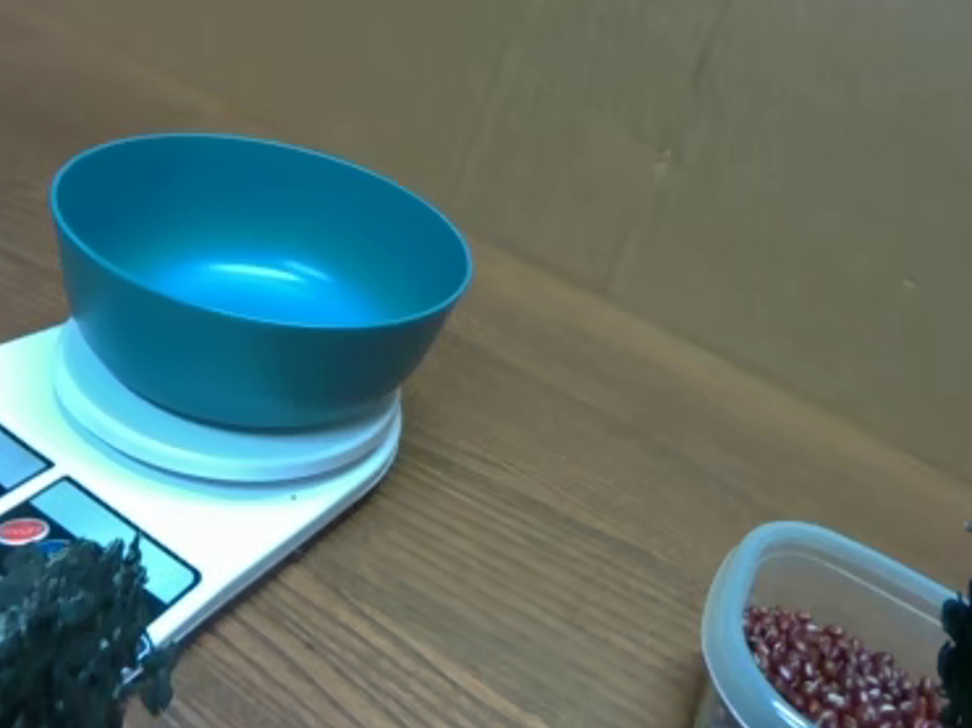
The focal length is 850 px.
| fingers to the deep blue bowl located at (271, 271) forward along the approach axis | 31.2 centimetres |
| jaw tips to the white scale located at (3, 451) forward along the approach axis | 17.4 centimetres |
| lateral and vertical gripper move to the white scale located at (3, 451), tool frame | left by 19.9 centimetres, then down by 11.0 centimetres |
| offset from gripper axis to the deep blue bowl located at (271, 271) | left by 14.5 centimetres, then down by 10.1 centimetres |
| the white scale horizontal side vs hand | left |
